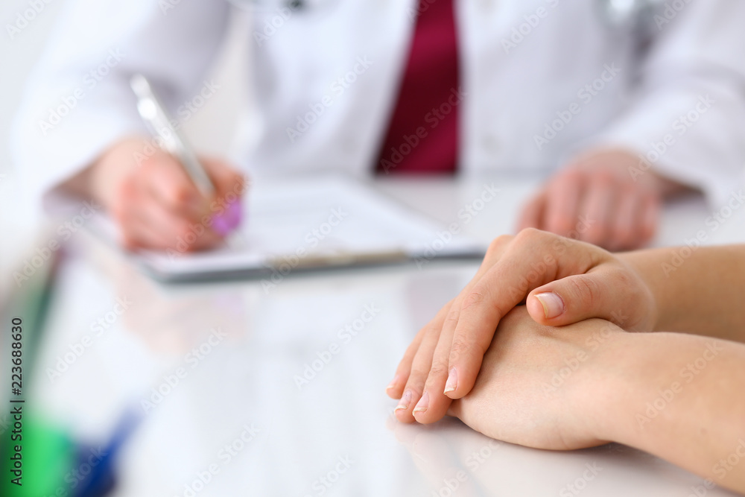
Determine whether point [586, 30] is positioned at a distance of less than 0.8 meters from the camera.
nope
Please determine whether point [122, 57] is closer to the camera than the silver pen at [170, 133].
nope
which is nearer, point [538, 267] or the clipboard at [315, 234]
point [538, 267]
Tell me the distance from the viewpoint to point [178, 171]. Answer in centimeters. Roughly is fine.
78 centimeters
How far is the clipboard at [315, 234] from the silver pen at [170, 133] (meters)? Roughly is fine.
0.12 meters
